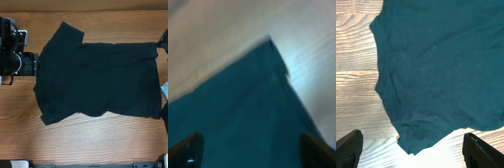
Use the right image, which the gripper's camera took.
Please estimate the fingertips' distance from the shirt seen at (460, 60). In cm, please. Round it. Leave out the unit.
31
